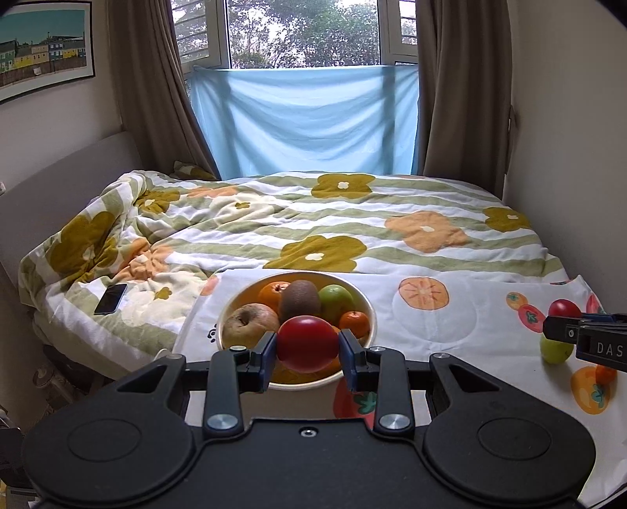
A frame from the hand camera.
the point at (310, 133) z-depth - 152.2 centimetres
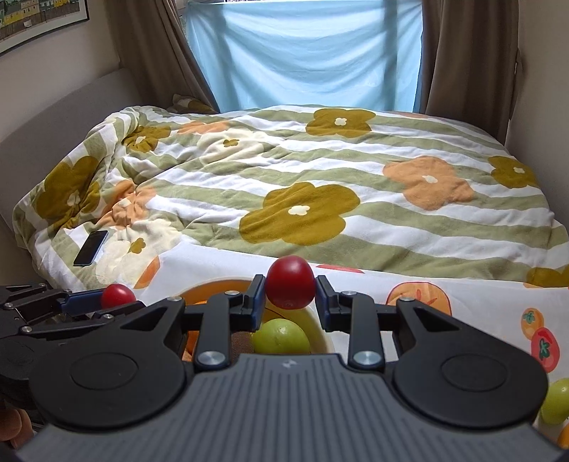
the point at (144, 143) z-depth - 97.9 centimetres
